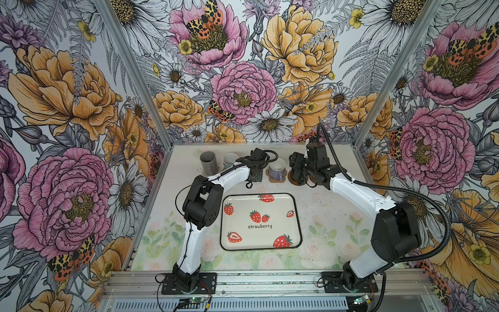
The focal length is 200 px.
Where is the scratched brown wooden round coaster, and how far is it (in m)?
(289, 174), 1.075 m
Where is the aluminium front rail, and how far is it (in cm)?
(417, 283), 77.1 cm
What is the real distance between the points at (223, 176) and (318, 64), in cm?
70.9
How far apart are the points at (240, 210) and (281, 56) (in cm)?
74.1
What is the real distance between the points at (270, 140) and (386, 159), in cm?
64.7
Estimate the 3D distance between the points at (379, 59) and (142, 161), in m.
1.233
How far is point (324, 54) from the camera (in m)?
0.890
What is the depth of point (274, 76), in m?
0.967
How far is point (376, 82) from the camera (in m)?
0.989
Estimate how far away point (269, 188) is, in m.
1.036
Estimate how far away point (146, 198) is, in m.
1.031
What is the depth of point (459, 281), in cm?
65.4
